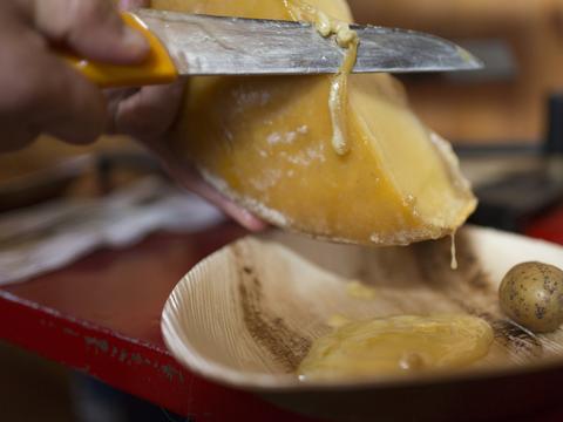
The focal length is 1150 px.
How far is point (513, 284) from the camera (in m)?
0.54
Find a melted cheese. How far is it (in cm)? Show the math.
Location: (397, 347)
Edges: (300, 363), (490, 335)
Apparent size = √((490 − 300)² + (363 − 335)²) = 192 px
True size ≈ 8.3 cm
Depth = focal length × true size / apparent size = 1150 × 8.3 / 192 = 49.7 cm
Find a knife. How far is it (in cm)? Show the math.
Location: (264, 48)
Edges: (63, 55), (479, 62)
Apparent size = √((479 − 63)² + (62 − 55)²) = 416 px
True size ≈ 18.8 cm
Depth = focal length × true size / apparent size = 1150 × 18.8 / 416 = 52.0 cm
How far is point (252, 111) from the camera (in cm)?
57.5
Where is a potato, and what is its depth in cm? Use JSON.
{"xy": [537, 295], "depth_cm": 51.8}
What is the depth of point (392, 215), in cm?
54.8
